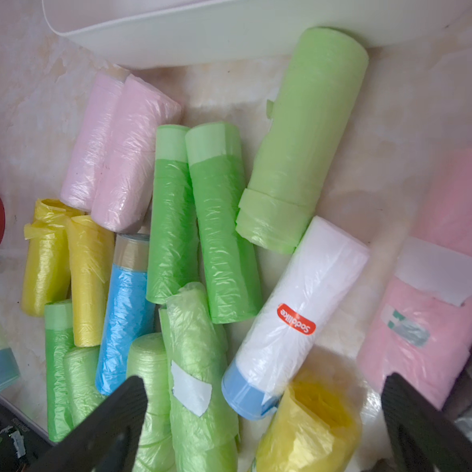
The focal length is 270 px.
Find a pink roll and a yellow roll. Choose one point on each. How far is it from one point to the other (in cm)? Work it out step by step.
Pink roll: at (146, 109), depth: about 24.0 cm
Yellow roll: at (90, 240), depth: about 27.6 cm
Gap in the image plane: about 13.2 cm
Depth gap = 27.6 - 24.0 = 3.6 cm
Distance = sqrt(gap in the image plane^2 + depth gap^2) = sqrt(13.2^2 + 3.6^2) = 13.7 cm
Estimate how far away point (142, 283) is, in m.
0.256
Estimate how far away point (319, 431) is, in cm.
16.9
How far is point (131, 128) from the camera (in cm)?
24.4
